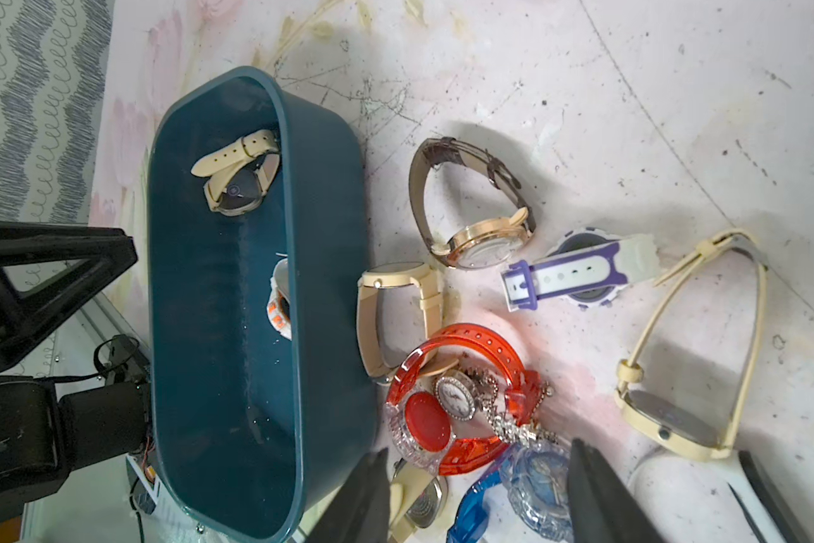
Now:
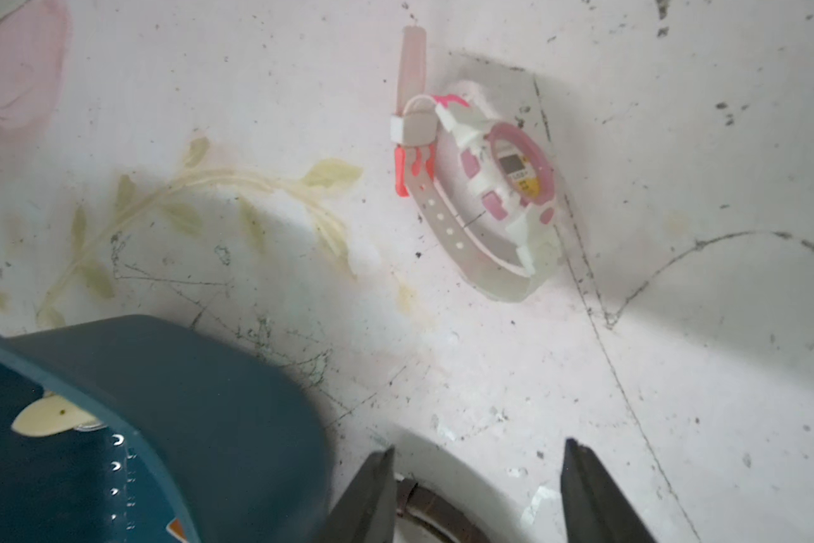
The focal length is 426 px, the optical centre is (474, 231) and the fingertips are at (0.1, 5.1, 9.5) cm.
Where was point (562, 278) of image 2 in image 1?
out of view
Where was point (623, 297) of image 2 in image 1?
out of view
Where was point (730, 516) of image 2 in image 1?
[672, 96]
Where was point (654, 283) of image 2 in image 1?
out of view
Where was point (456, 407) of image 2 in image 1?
[489, 91]
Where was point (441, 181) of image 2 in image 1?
out of view
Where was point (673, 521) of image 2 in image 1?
[634, 115]
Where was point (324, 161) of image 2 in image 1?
out of view
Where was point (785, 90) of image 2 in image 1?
out of view
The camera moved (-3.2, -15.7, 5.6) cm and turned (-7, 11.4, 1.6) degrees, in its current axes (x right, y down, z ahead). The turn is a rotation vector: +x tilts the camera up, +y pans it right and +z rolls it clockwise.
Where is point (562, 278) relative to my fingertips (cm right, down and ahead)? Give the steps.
Same point in image 1: out of view, so can't triangulate
Depth by eye ≈ 13.9 cm
Right of the camera = (x − centre x) × depth ÷ focal length = (562 − 474) × 13.9 ÷ 426 = 2.9 cm
Down from the camera = (y − centre y) × depth ÷ focal length = (278 − 231) × 13.9 ÷ 426 = 1.5 cm
Offset = (right, down, depth) − fingertips = (2.9, 1.5, 13.9) − (0.1, 5.1, 9.5) = (2.8, -3.6, 4.4) cm
Between the fingers? no
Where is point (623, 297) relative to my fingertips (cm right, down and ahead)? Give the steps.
Same point in image 1: out of view, so can't triangulate
Depth by eye ≈ 13.2 cm
Right of the camera = (x − centre x) × depth ÷ focal length = (623 − 474) × 13.2 ÷ 426 = 4.6 cm
Down from the camera = (y − centre y) × depth ÷ focal length = (297 − 231) × 13.2 ÷ 426 = 2.0 cm
Offset = (right, down, depth) − fingertips = (4.6, 2.0, 13.2) − (0.1, 5.1, 9.5) = (4.5, -3.1, 3.7) cm
Between the fingers? no
